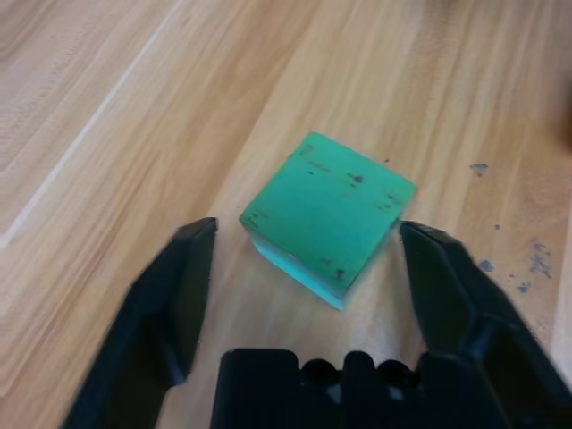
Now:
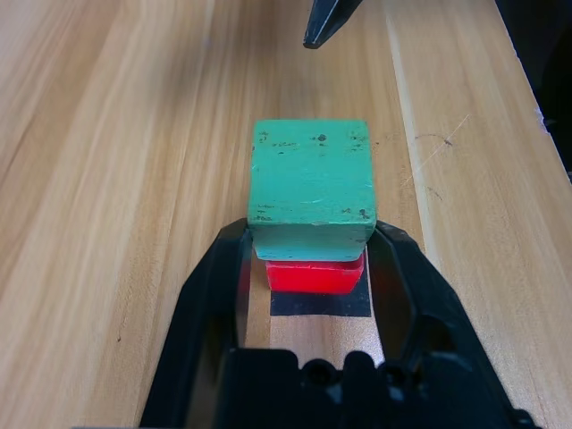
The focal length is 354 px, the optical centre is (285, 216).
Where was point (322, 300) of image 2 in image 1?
out of view
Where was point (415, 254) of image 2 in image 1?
on the gripper
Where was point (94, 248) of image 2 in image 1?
[363, 73]
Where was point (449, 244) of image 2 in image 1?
out of view
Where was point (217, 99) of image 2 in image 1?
out of view
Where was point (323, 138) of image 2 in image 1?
moved
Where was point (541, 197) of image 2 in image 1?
out of view
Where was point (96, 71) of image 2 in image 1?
out of view
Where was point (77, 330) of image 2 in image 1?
[342, 140]
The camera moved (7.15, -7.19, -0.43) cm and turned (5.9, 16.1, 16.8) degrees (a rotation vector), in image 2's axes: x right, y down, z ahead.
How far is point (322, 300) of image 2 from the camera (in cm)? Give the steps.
Same point in image 1: out of view, so can't triangulate
Depth by eye ~ 17.3 cm
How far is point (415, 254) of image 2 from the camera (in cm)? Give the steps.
Same point in image 1: it moves with the camera, so can't triangulate
Depth by eye ~ 9.5 cm
